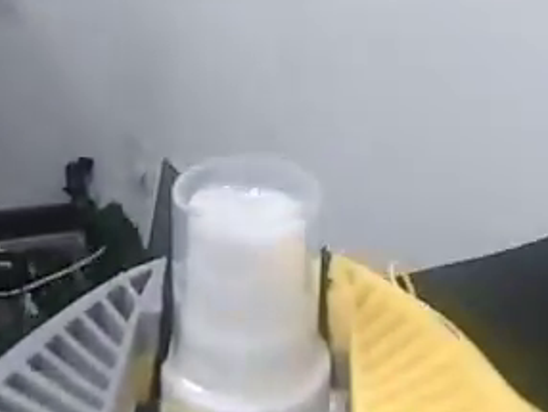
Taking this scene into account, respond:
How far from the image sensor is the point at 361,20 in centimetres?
104.6

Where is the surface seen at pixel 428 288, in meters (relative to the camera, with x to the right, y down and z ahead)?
(0.133, 0.070, 0.758)

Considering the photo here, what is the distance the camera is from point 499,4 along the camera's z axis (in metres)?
0.860

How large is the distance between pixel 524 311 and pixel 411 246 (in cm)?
31.4

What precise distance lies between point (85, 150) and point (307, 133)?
755 millimetres

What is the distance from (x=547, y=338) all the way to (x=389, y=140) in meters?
0.383

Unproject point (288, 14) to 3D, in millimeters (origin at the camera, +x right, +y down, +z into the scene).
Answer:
(19, -261, 1168)

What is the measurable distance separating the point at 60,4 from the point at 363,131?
2.675 feet

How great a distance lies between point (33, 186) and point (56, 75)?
259 mm

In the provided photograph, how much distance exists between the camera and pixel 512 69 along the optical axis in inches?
34.16

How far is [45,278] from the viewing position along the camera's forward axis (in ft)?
5.792

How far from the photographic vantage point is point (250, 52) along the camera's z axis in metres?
1.269

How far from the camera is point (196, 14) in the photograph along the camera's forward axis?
4.526ft

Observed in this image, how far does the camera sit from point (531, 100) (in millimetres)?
855

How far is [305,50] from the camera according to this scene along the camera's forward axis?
45.30 inches

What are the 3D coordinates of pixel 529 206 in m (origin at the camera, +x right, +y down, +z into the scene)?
(0.260, 0.000, 0.887)

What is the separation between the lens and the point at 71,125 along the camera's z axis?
5.808ft
